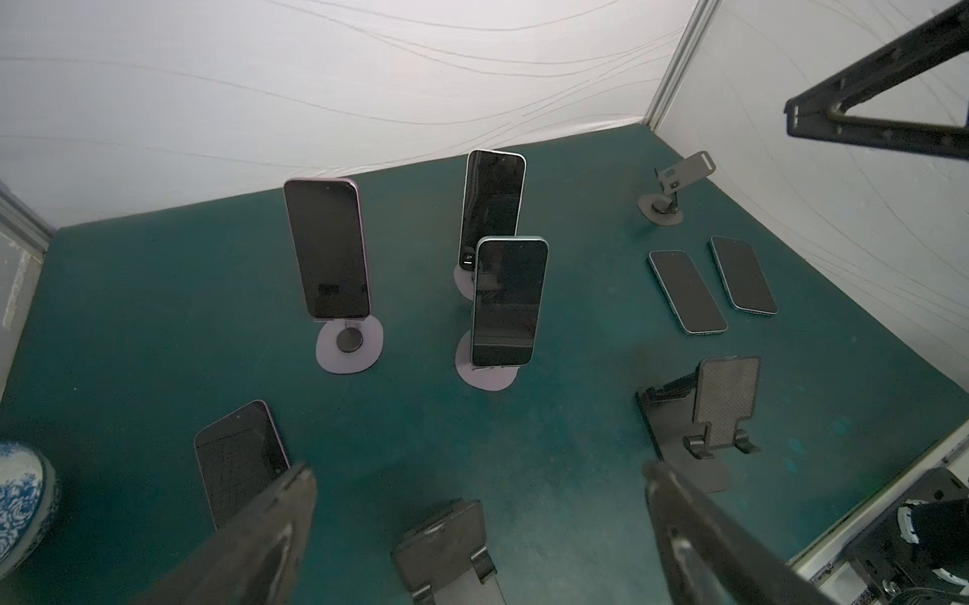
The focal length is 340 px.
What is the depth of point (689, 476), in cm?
37.6
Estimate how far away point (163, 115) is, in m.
0.449
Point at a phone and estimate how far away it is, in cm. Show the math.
Position in the image: (321, 200)
Opposite edges: (319, 179), (335, 318)
Size in the image = √((335 - 319)² + (318 - 179)²) = 140 px
Actual size ≈ 14.1 cm
Depth = focal length × actual size / size in the image = 340 × 14.1 / 140 = 34.2 cm
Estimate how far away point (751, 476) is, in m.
0.387
